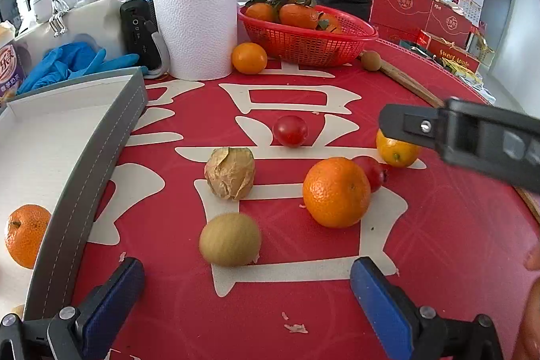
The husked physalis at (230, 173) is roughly 1.0 inches across.
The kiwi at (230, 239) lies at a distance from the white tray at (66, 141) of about 6.8 inches.
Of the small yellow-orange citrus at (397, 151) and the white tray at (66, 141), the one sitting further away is the white tray.
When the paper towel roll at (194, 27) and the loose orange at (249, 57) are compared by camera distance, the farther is the loose orange.
